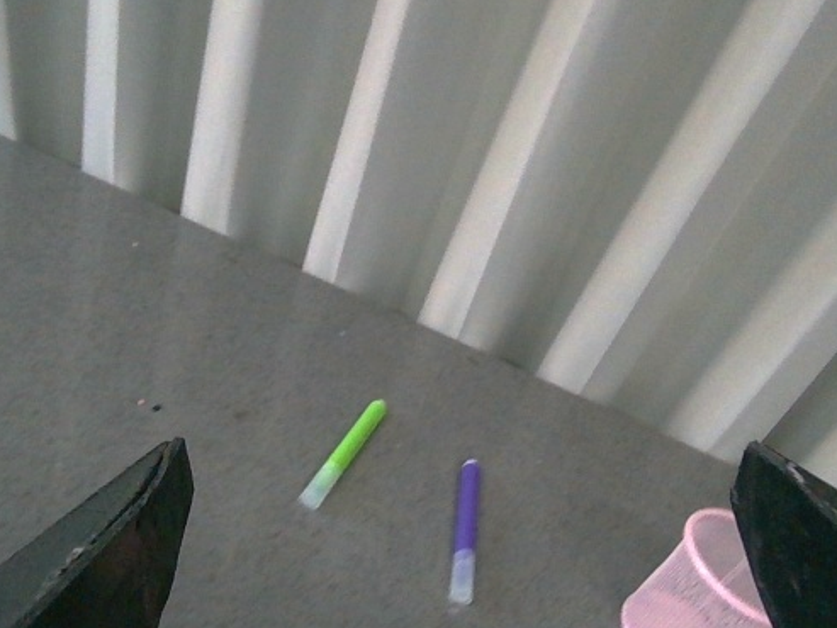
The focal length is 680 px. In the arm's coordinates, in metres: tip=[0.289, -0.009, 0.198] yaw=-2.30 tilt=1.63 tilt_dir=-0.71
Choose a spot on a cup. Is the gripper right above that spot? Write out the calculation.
Cup: pixel (695, 606)
Spot straight below the gripper: below the image
Error right in the image ≈ 0.266 m
Error up in the image ≈ 0.220 m
Image right, in the arm's axes = (cos(yaw), sin(yaw)) = (cos(-2.30), sin(-2.30)) = (-0.666, -0.746)
Image up, in the arm's axes = (-sin(yaw), cos(yaw)) = (0.746, -0.666)
Move = error right × image right + error up × image up = 0.266 × (-0.666, -0.746) + 0.220 × (0.746, -0.666) = (-0.013, -0.345) m
Target = tip + move = (0.289, -0.009) + (-0.013, -0.345) = (0.276, -0.354) m
Length of the move = √((-0.013)² + (-0.345)²) = 0.345 m
Lined up (within 0.02 m)? 0.345 ≥ 0.02, so no
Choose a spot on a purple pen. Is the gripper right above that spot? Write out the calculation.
Purple pen: pixel (464, 530)
Spot straight below the gripper: below the image
Error right in the image ≈ 0.139 m
Error up in the image ≈ 0.302 m
Image right, in the arm's axes = (cos(yaw), sin(yaw)) = (cos(-2.30), sin(-2.30)) = (-0.666, -0.746)
Image up, in the arm's axes = (-sin(yaw), cos(yaw)) = (0.746, -0.666)
Move = error right × image right + error up × image up = 0.139 × (-0.666, -0.746) + 0.302 × (0.746, -0.666) = (0.133, -0.305) m
Target = tip + move = (0.289, -0.009) + (0.133, -0.305) = (0.422, -0.314) m
Length of the move = √(0.133² + (-0.305)²) = 0.333 m
Lined up (within 0.02 m)? 0.333 ≥ 0.02, so no
